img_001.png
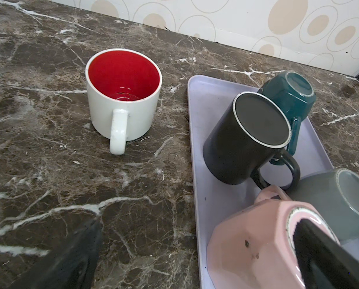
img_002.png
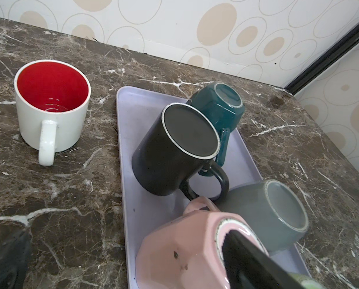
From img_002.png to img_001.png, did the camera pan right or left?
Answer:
Left.
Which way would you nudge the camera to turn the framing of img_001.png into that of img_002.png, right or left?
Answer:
Right.
